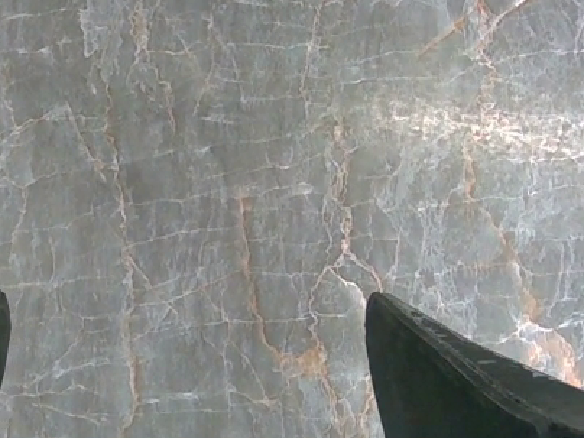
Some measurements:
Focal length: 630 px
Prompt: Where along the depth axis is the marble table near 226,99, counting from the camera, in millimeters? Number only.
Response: 245

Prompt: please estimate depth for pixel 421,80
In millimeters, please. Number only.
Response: 244

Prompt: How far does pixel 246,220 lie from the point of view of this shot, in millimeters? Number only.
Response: 244

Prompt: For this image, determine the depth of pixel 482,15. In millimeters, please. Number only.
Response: 244

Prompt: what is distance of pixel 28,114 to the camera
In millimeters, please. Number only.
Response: 247

